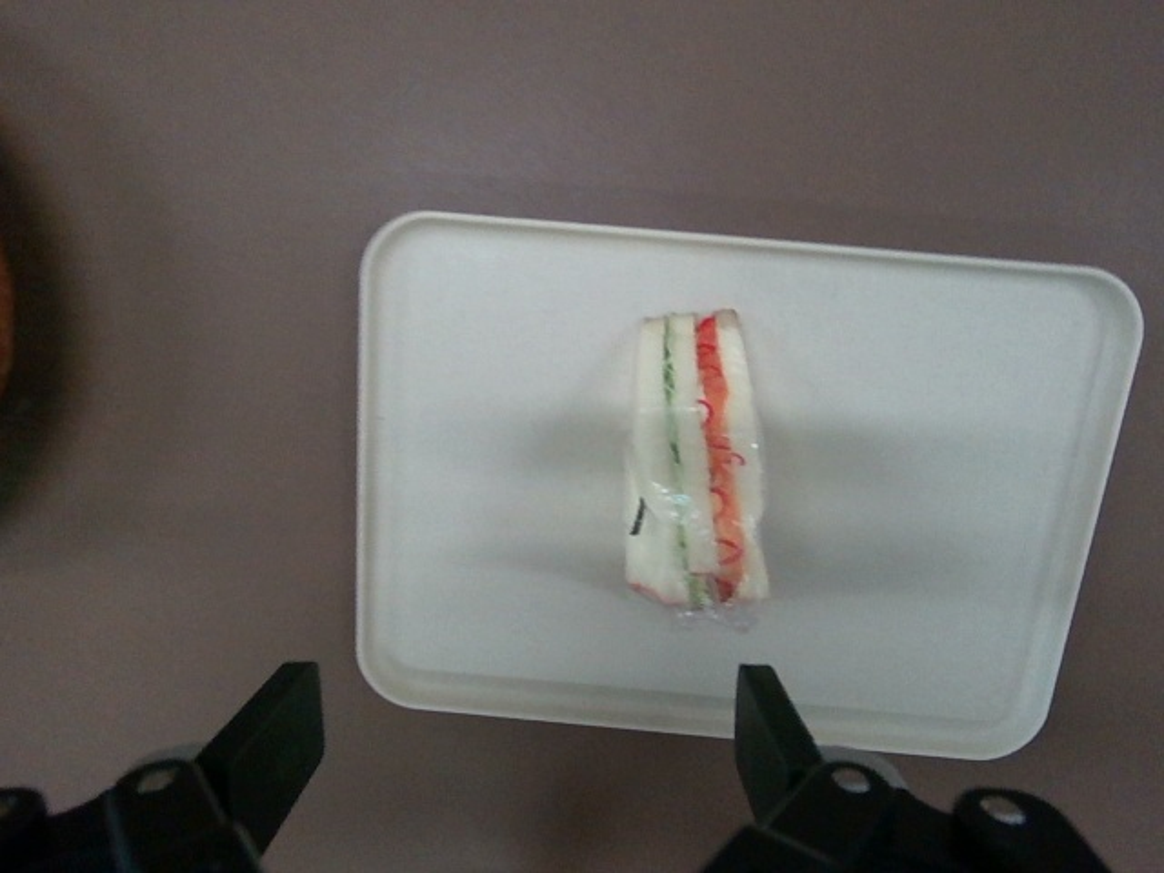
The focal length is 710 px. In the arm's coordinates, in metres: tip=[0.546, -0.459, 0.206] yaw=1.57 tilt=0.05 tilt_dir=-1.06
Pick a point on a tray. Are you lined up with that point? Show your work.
Tray: pixel (491, 364)
Spot straight below the gripper: (577, 472)
Offset right in the picture ≈ -0.042 m
Offset up in the picture ≈ 0.056 m
Picture right, in the arm's axes = (cos(yaw), sin(yaw)) = (cos(1.57), sin(1.57)) = (0.001, 1.000)
Picture up, in the arm's axes = (-sin(yaw), cos(yaw)) = (-1.000, 0.001)
Move = offset right × picture right + offset up × picture up = -0.042 × (0.001, 1.000) + 0.056 × (-1.000, 0.001) = (-0.056, -0.042) m
New position = tip + move = (0.546, -0.459) + (-0.056, -0.042) = (0.490, -0.501) m
Length of the move = √((-0.056)² + (-0.042)²) = 0.070 m
Lined up (within 0.02 m)? 0.070 ≥ 0.02, so no
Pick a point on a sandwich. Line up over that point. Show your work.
Sandwich: pixel (701, 464)
Spot straight below the gripper: (577, 472)
Offset right in the picture ≈ 0.058 m
Offset up in the picture ≈ 0.013 m
Picture right, in the arm's axes = (cos(yaw), sin(yaw)) = (cos(1.57), sin(1.57)) = (0.001, 1.000)
Picture up, in the arm's axes = (-sin(yaw), cos(yaw)) = (-1.000, 0.001)
Move = offset right × picture right + offset up × picture up = 0.058 × (0.001, 1.000) + 0.013 × (-1.000, 0.001) = (-0.013, 0.058) m
New position = tip + move = (0.546, -0.459) + (-0.013, 0.058) = (0.533, -0.401) m
Length of the move = √((-0.013)² + 0.058²) = 0.059 m
Lined up to begin with (within 0.02 m)? 0.059 ≥ 0.02, so no
